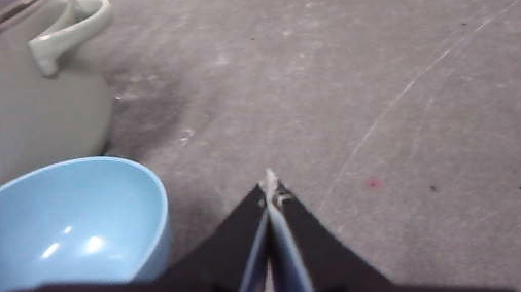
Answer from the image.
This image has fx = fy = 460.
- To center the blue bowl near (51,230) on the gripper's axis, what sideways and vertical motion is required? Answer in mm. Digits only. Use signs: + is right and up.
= -130, -98
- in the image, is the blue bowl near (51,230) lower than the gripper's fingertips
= Yes.
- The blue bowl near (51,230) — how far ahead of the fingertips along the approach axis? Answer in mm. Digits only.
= 116
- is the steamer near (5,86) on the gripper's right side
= No.
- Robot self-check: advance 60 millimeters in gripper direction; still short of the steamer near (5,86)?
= Yes.
